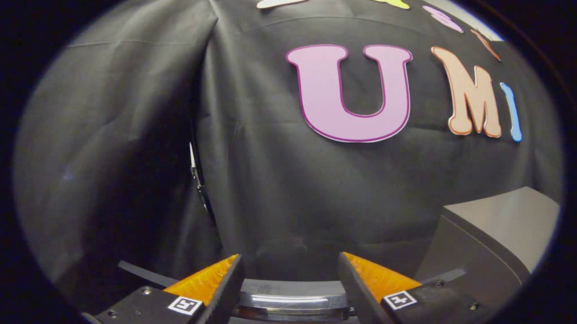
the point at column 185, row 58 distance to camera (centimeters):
31.0
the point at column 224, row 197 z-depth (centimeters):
40.9
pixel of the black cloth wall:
column 288, row 197
